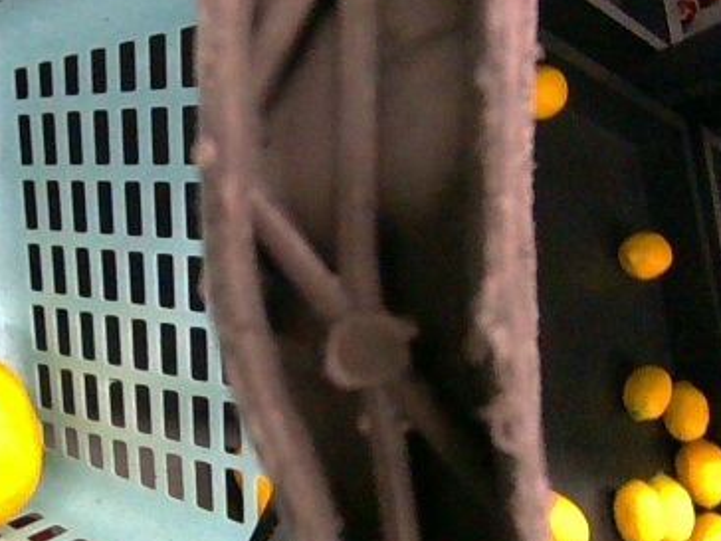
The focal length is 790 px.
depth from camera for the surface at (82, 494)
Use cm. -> 31.2 centimetres
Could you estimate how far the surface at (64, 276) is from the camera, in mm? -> 308 millimetres
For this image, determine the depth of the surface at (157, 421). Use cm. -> 29.2 centimetres
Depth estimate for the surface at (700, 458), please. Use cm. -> 108.2 centimetres
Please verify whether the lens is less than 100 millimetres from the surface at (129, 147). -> no
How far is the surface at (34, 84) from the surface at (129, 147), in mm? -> 55 millimetres
